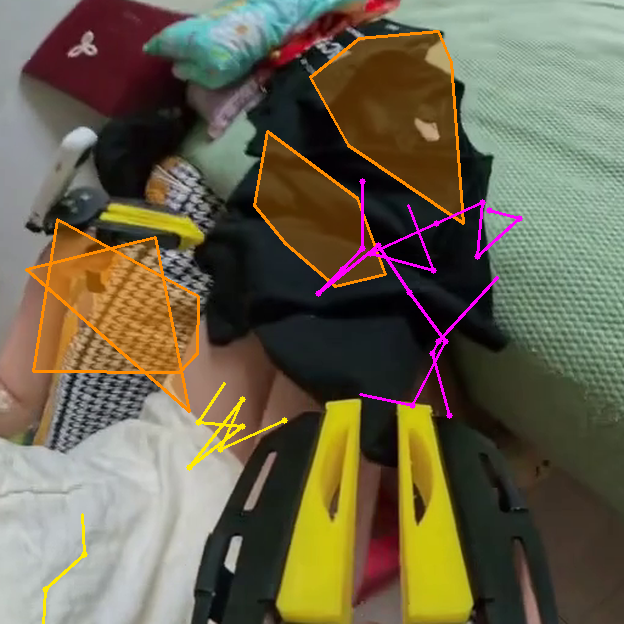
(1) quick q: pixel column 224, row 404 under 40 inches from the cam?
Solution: Yes
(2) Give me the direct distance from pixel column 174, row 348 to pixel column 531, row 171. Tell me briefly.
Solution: Roughly 33.7 inches.
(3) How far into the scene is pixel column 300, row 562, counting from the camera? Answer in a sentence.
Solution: It's about 2.3 inches away.
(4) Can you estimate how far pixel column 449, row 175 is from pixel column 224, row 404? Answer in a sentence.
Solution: That's roughly 14.3 inches.
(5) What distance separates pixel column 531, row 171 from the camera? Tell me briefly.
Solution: About 12.2 inches.
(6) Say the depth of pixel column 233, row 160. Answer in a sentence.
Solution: That's 28.6 inches.
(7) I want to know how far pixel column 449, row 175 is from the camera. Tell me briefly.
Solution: Roughly 14.2 inches from the viewpoint.
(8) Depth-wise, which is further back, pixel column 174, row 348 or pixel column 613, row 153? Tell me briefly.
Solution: pixel column 174, row 348
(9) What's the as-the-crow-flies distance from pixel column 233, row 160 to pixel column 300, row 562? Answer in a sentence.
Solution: My estimate is 31.1 inches.
